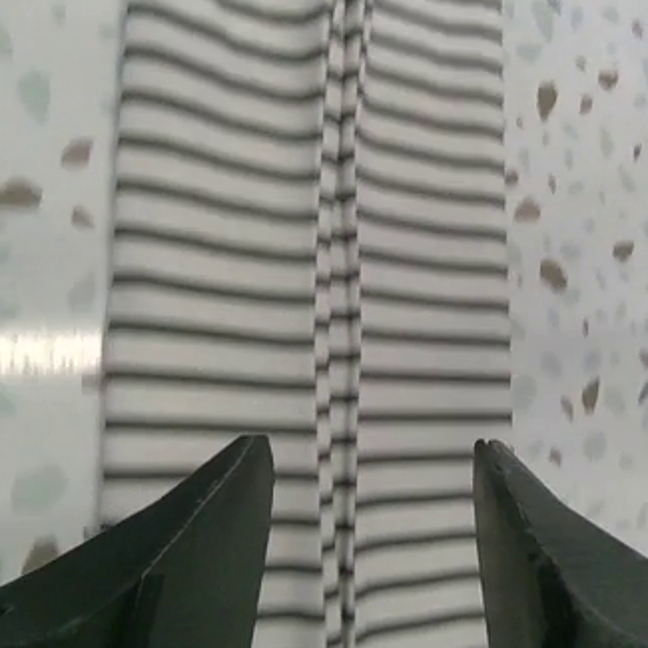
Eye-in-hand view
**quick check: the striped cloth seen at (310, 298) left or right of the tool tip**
left

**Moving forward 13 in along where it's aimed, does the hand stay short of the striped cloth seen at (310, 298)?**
no

